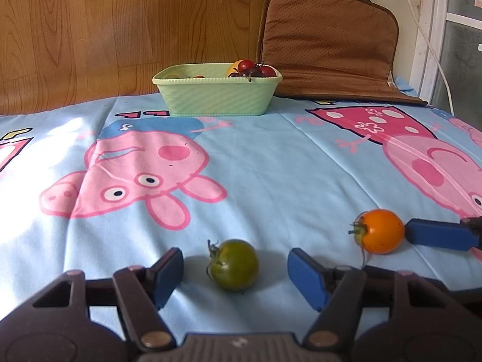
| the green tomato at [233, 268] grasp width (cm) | 2.6 |
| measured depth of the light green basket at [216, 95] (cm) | 34.1 |
